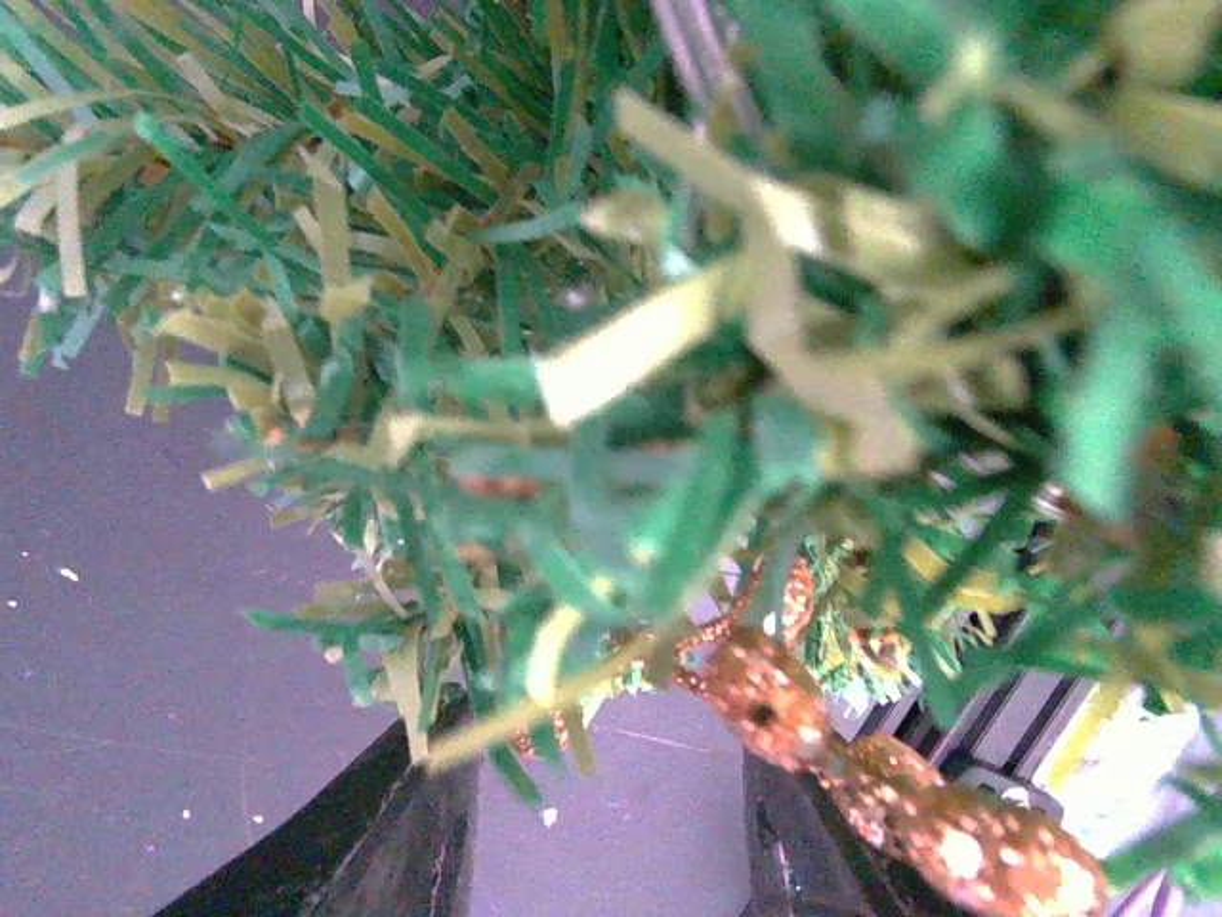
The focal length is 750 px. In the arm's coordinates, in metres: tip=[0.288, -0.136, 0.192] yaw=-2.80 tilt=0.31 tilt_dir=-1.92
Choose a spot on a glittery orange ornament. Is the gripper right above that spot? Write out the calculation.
Glittery orange ornament: pixel (774, 703)
Going straight down, the gripper lands at: (523, 451)
Error right in the picture ~ 0.010 m
Error up in the picture ~ 0.016 m, after correcting for the viewing angle (in raw pixels, the point is below the landing spot)
Picture right, in the arm's axes = (cos(yaw), sin(yaw)) = (cos(-2.80), sin(-2.80)) = (-0.942, -0.335)
Picture up, in the arm's axes = (-sin(yaw), cos(yaw)) = (0.335, -0.942)
Move = error right * picture right + error up * picture up = 0.010 * (-0.942, -0.335) + 0.016 * (0.335, -0.942) = (-0.004, -0.018) m
Goal = tip + move = (0.288, -0.136) + (-0.004, -0.018) = (0.284, -0.154) m
Length of the move = sqrt((-0.004)**2 + (-0.018)**2) = 0.018 m
Lined up (within 0.02 m)? 0.018 < 0.02, so yes
